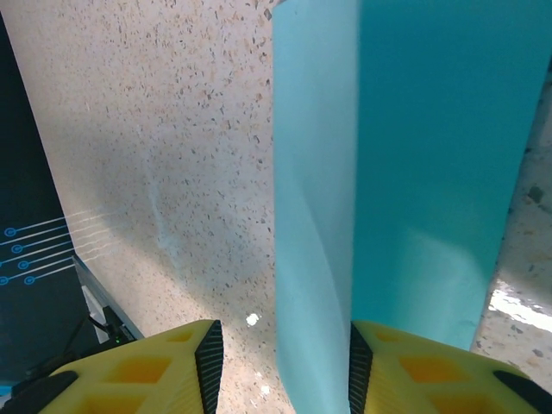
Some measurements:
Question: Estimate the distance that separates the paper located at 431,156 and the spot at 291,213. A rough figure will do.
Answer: 7 cm.

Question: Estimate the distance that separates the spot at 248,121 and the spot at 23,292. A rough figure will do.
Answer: 76 cm.

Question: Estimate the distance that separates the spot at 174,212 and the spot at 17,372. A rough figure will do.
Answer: 75 cm.

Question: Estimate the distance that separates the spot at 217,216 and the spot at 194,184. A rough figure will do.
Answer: 3 cm.

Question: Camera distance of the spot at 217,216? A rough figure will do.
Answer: 21 cm.

